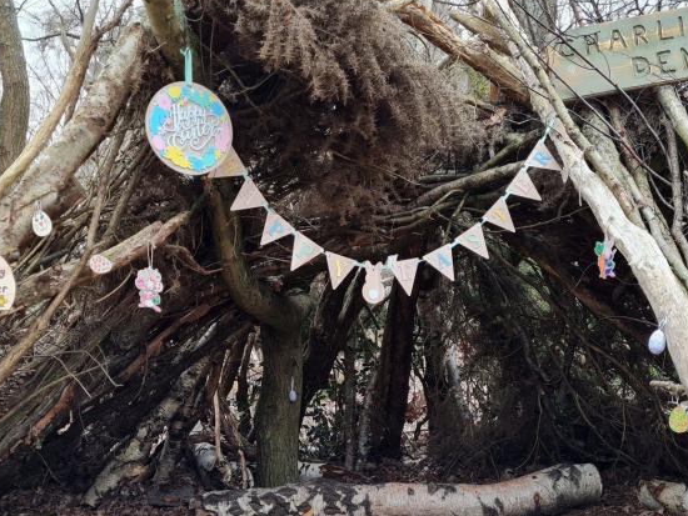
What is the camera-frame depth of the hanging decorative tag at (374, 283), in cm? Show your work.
Edges: (367, 261), (377, 304)
Actual size parallel to the image plane: about 23.2 cm
Size in the image = sqrt((377 - 367)^2 + (304 - 261)^2) = 44 px
Focal length: about 770 px
Depth = focal length * actual size / size in the image = 770 * 23.2 / 44 = 406.0 cm
